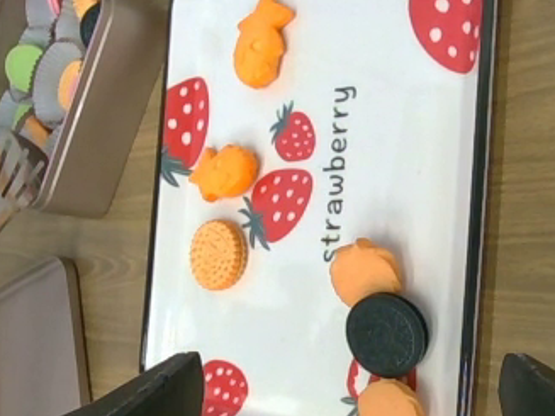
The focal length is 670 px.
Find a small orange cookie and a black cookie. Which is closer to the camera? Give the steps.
Small orange cookie: pixel (218, 248), depth ≈ 44.6 cm
Black cookie: pixel (384, 328), depth ≈ 35.0 cm
Depths: 35.0 < 44.6
Closer to the camera: black cookie
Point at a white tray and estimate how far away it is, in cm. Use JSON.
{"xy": [399, 163], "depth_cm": 37.6}
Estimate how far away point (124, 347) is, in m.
0.527
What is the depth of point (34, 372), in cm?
60.6
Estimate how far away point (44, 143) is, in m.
0.567
